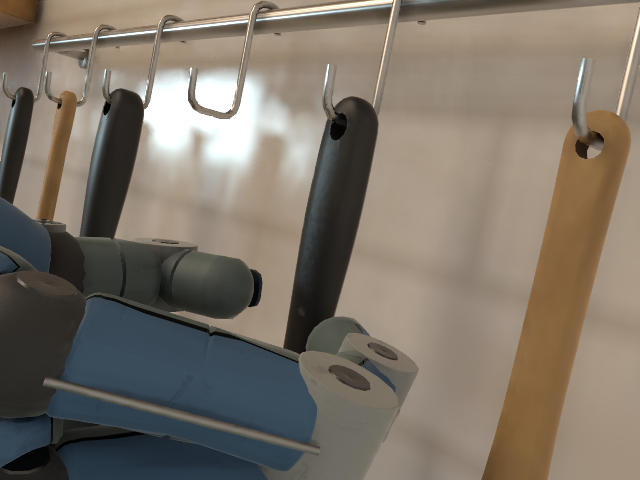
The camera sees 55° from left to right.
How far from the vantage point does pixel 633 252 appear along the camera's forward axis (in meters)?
0.223

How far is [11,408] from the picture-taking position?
11.8 centimetres

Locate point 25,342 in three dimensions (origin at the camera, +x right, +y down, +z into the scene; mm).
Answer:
(-55, 19, 115)

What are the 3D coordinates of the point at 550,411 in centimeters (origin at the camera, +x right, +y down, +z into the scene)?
(6.6, 4.9, 17.5)

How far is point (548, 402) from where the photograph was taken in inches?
6.90

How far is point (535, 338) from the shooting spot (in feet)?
0.590

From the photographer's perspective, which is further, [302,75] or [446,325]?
[302,75]

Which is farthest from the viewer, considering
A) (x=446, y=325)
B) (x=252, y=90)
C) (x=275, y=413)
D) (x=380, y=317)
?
(x=252, y=90)

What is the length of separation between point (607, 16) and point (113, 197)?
0.944 ft

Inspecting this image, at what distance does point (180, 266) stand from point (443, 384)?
127mm

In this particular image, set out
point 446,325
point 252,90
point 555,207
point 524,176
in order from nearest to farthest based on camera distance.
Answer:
point 555,207 < point 524,176 < point 446,325 < point 252,90

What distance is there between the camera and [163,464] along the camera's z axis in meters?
0.146

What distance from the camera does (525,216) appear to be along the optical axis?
0.835 feet

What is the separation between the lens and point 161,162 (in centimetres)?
47.1

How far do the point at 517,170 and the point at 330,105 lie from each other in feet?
0.280

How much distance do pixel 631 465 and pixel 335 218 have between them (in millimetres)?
139

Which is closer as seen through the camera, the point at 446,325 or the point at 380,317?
the point at 446,325

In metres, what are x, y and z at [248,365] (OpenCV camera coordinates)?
(-0.016, 0.028, 0.139)

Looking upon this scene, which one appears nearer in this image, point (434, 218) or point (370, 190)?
point (434, 218)

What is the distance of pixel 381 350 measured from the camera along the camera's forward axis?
18.9 cm

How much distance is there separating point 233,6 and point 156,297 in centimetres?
24.2

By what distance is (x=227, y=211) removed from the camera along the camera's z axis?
40.4 centimetres

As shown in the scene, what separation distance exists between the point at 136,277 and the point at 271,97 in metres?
0.172
